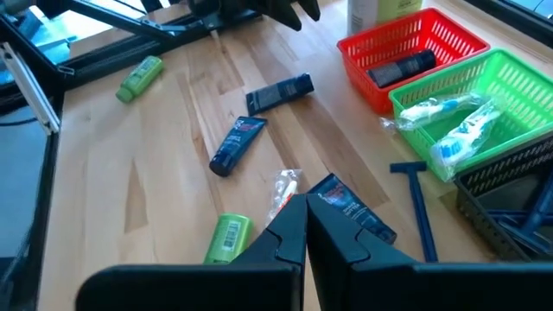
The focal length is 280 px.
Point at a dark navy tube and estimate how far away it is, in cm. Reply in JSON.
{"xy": [353, 208], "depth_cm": 28.6}
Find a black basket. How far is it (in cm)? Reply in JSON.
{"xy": [518, 194], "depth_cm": 28.0}
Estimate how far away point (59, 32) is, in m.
2.35
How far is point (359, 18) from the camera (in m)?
0.41
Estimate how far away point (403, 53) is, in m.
0.43
